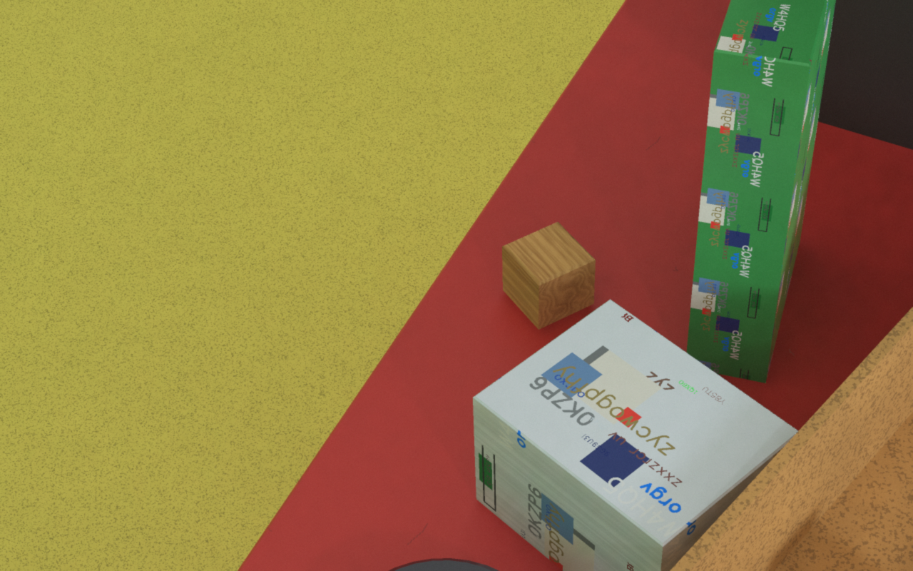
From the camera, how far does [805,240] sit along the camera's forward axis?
0.852 m

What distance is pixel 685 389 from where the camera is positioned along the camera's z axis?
697mm

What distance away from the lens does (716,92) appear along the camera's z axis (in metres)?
0.682

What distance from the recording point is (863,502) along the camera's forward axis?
73.3 centimetres

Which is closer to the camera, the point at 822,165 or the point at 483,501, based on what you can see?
the point at 483,501

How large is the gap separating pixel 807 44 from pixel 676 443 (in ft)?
0.529

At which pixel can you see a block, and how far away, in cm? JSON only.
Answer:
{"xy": [548, 275], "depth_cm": 79.6}

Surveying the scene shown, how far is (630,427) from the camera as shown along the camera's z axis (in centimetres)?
68.4

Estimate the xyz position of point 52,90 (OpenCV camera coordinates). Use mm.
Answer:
(-455, -220, 1966)

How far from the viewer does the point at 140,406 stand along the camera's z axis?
63.91 inches

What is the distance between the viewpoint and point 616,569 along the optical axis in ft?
2.230

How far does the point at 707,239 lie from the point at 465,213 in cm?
106.8

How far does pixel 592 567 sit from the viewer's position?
694mm

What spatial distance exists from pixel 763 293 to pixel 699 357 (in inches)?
2.08

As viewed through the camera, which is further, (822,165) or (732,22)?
(822,165)

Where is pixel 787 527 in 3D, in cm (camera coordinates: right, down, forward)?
(13.2, 9.6, 69.6)

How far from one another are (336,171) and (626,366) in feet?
3.847

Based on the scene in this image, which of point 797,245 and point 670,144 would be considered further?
point 670,144
